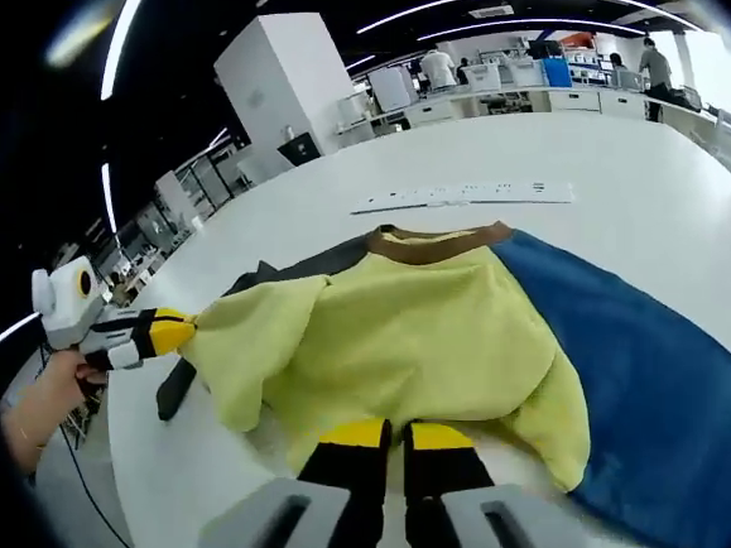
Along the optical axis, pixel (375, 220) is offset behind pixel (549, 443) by 26.1 cm.
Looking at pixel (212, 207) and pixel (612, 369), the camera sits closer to pixel (612, 369).
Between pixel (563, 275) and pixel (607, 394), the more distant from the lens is pixel (563, 275).
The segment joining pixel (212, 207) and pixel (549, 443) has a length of 668.5 cm.
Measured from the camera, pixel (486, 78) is 144.6 cm away.
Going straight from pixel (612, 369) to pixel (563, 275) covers 7.7 cm.
